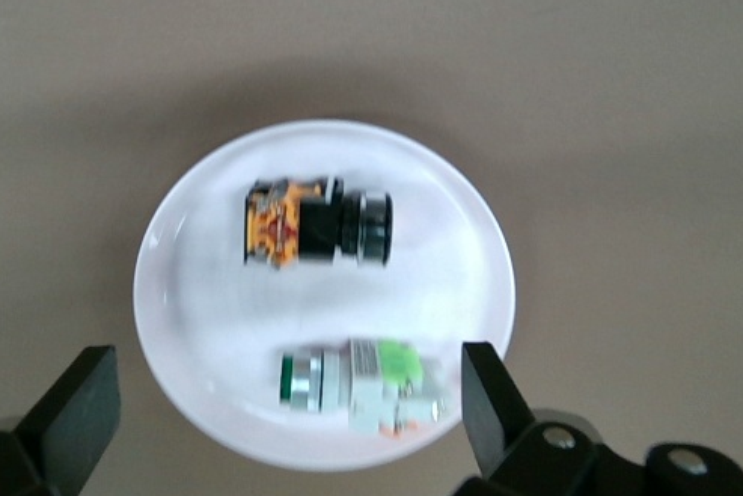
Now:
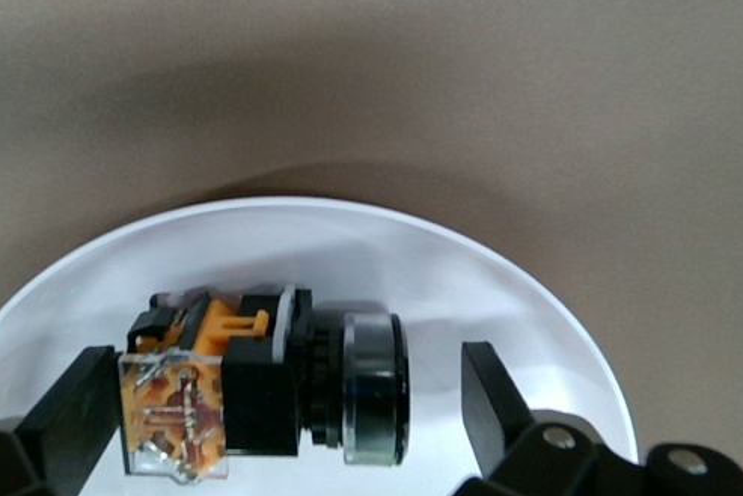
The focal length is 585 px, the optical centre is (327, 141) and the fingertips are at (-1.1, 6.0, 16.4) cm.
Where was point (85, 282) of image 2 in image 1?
[218, 173]
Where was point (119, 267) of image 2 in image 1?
[239, 164]
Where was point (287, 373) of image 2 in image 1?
[332, 210]
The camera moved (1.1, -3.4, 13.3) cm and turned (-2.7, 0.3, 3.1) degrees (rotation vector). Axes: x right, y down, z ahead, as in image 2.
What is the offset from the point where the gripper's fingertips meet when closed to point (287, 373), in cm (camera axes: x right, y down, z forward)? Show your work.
Match in image 1: (332, 210)
Lens distortion: small
Without the rotation = (332, 210) rotated by (2.7, -0.3, -3.1) degrees = (332, 182)
Shift in y = 182 - 373 = -191 px
Pixels from centre = 182 - 141 = 41 px
Depth = (focal length * move down - pixels from centre * move ahead) / shift = (585 * (-3.4) - 41 * 13.3) / (-191) = (-1989 - 545.3) / (-191) = -2534.3 / (-191) = 13.3 cm
Right of the camera = (x - centre x) * depth / focal length = (287 - 327) * 13.3 / 585 = -0.9 cm
Down from the camera = (y - centre y) * depth / focal length = (373 - 141) * 13.3 / 585 = 5.3 cm
Offset = (right, down, depth) - fingertips = (-0.9, 5.3, 13.3) - (-1.1, 6.0, 16.4) = (0.2, -0.7, -3.1) cm
If I closed now, would that point be between the fingertips? maybe
